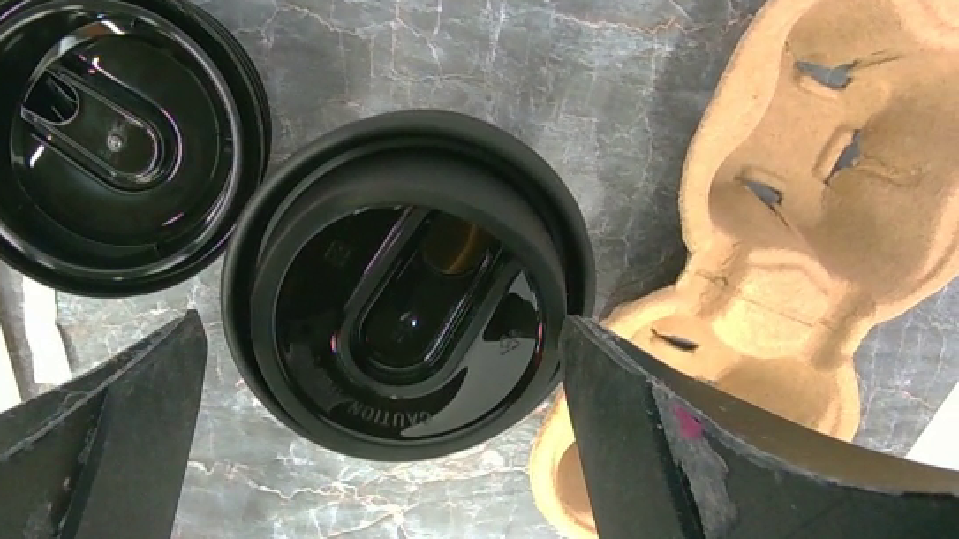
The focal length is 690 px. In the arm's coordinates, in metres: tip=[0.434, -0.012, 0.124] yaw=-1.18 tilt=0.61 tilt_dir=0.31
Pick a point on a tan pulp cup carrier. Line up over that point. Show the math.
Tan pulp cup carrier: at (820, 186)
Spot straight below the gripper: (379, 320)
Offset right in the image ≈ 0.169 m
Offset up in the image ≈ 0.011 m
Image right, in the arm's axes = (cos(yaw), sin(yaw)) = (cos(-1.18), sin(-1.18)) = (0.381, -0.925)
Image up, in the arm's axes = (-sin(yaw), cos(yaw)) = (0.925, 0.381)
Move = offset right × image right + offset up × image up = 0.169 × (0.381, -0.925) + 0.011 × (0.925, 0.381) = (0.075, -0.152) m
Goal = tip + move = (0.434, -0.012) + (0.075, -0.152) = (0.509, -0.164) m
Length of the move = √(0.075² + (-0.152)²) = 0.169 m
Lined up to begin with (within 0.02 m)? 0.169 ≥ 0.02, so no
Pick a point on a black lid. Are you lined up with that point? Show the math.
Black lid: at (101, 110)
Spot straight below the gripper: (379, 320)
Offset right in the image ≈ -0.079 m
Offset up in the image ≈ 0.044 m
Image right, in the arm's axes = (cos(yaw), sin(yaw)) = (cos(-1.18), sin(-1.18)) = (0.381, -0.925)
Image up, in the arm's axes = (-sin(yaw), cos(yaw)) = (0.925, 0.381)
Move = offset right × image right + offset up × image up = -0.079 × (0.381, -0.925) + 0.044 × (0.925, 0.381) = (0.011, 0.090) m
Goal = tip + move = (0.434, -0.012) + (0.011, 0.090) = (0.445, 0.078) m
Length of the move = √(0.011² + 0.090²) = 0.091 m
Lined up (within 0.02 m)? 0.091 ≥ 0.02, so no
